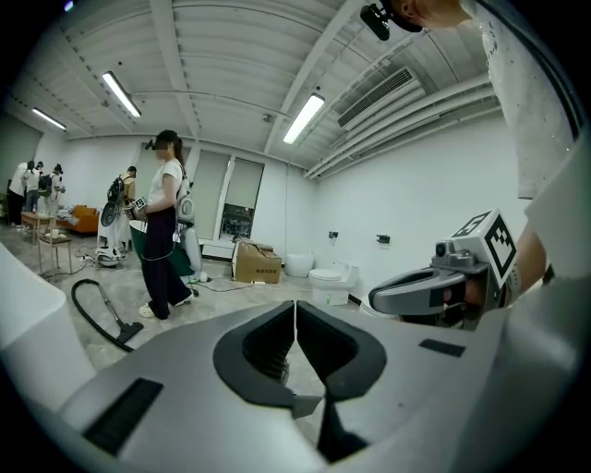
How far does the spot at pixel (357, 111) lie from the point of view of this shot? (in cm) 141.8 cm
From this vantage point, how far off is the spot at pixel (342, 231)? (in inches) 104.3 in
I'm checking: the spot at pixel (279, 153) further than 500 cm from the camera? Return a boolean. false
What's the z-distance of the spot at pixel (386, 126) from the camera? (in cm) 148.5 cm
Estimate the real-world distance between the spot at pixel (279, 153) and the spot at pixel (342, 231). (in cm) 240.6 cm
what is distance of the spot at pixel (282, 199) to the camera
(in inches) 138.1 in
